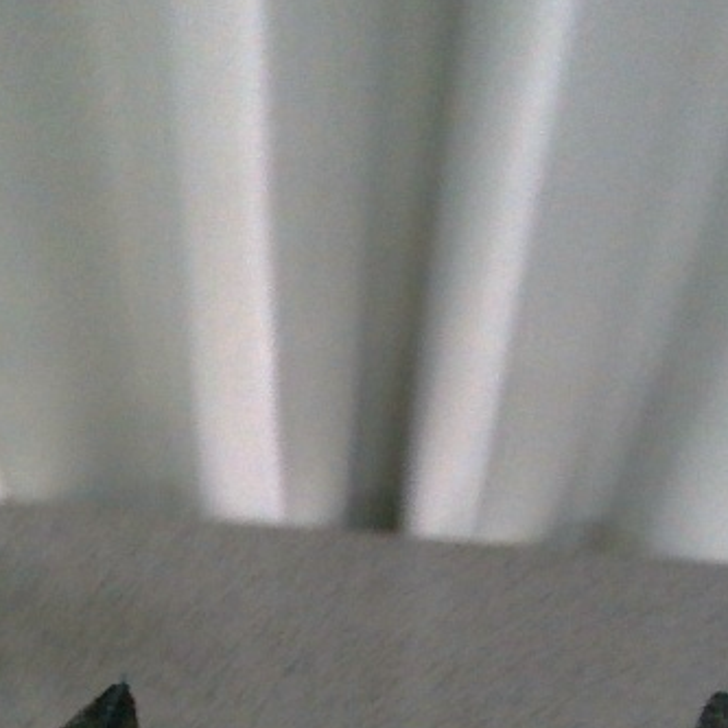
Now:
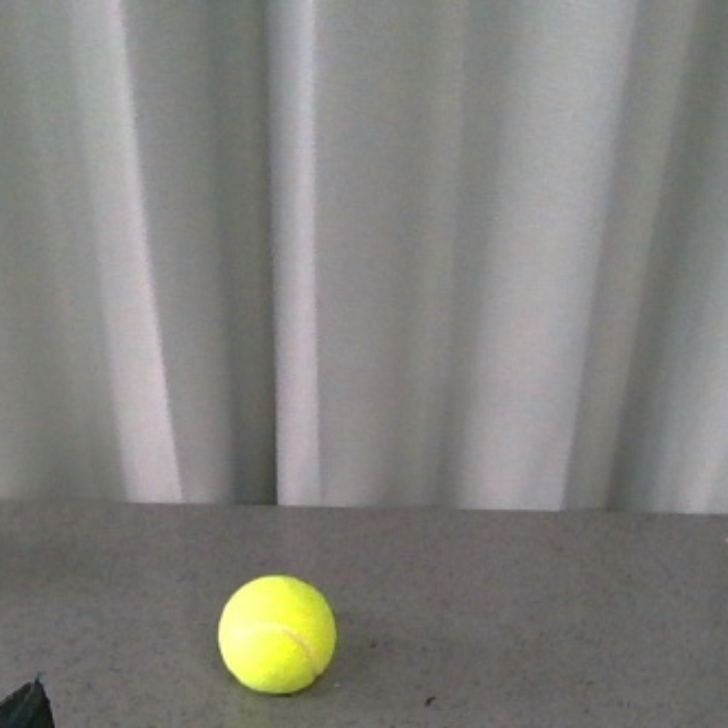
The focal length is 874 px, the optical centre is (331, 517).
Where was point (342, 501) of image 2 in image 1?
[502, 532]
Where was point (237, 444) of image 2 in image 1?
[360, 446]
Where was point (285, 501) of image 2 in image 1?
[423, 528]
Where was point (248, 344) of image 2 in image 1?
[392, 315]
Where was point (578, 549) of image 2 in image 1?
out of view
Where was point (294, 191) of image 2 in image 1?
[513, 102]
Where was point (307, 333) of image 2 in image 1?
[495, 322]
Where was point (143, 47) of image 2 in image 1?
out of view
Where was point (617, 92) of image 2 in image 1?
out of view
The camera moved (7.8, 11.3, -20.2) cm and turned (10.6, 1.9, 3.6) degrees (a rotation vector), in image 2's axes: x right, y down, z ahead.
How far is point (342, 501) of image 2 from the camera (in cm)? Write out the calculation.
Match in image 1: (502, 532)
Lens distortion: small
Corrected for the turn = (502, 532) rotated by (-10.6, -1.9, -3.6) degrees = (481, 685)
Disparity in y = 685 - 501 = 184 px
Pixels from centre = 685 - 517 = 168 px
Depth = (focal length × move down - pixels from centre × move ahead) / disparity = (874 × 11.3 - 168 × (-20.2)) / 184 = (9876.2 - (-3393.6)) / 184 = 13269.8 / 184 = 72.1 cm
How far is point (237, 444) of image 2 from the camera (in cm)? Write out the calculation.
Match in image 1: (360, 446)
Lens distortion: small
Corrected for the turn = (360, 446) rotated by (-10.6, -1.9, -3.6) degrees = (332, 607)
Disparity in y = 607 - 444 = 163 px
Pixels from centre = 607 - 517 = 90 px
Depth = (focal length × move down - pixels from centre × move ahead) / disparity = (874 × 11.3 - 90 × (-20.2)) / 163 = (9876.2 - (-1818)) / 163 = 11694.2 / 163 = 71.7 cm
